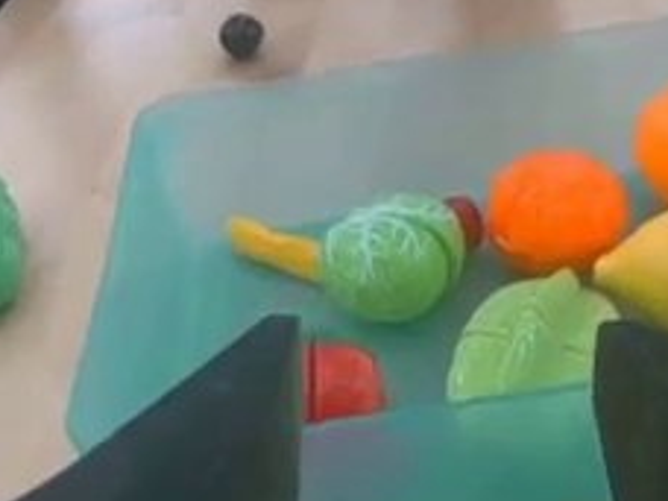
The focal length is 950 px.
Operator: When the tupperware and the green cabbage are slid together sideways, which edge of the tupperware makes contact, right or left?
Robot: Right.
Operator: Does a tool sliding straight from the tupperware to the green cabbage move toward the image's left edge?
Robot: No.
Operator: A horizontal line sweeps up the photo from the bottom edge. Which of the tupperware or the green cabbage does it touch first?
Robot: The green cabbage.
